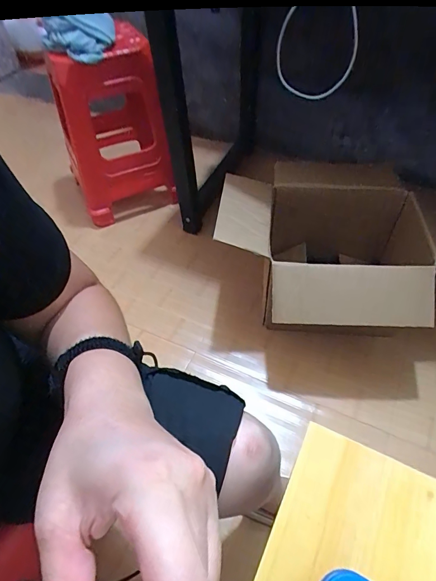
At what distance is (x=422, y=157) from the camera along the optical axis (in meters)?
0.546

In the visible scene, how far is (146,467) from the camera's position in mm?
149

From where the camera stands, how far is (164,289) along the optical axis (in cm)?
114.0

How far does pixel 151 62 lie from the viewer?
1062 mm

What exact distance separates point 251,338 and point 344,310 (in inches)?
12.47

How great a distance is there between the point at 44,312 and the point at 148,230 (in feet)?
3.210

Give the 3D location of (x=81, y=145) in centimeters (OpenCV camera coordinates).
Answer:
(-46.7, -49.5, 126.9)

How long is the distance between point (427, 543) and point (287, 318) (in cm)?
52.7

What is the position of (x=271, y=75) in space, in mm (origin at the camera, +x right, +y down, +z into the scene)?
(116, -463, 800)

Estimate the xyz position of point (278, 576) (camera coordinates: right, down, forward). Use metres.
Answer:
(0.047, 0.225, 0.291)

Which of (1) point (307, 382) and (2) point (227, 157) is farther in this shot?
(2) point (227, 157)

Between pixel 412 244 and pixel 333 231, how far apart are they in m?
0.201

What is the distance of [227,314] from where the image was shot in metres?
1.100

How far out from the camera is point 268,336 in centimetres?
101.7

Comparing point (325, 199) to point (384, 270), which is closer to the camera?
point (384, 270)

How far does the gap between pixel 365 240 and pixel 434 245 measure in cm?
20.9

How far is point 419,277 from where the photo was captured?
0.766 metres

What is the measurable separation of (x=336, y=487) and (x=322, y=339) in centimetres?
66.1

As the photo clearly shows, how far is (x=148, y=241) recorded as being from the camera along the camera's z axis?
1.316 metres

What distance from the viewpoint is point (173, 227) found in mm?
1309

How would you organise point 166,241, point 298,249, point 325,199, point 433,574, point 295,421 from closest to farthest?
point 433,574 < point 295,421 < point 325,199 < point 298,249 < point 166,241

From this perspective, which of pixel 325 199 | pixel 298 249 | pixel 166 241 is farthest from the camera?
pixel 166 241

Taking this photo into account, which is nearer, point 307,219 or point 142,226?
point 307,219
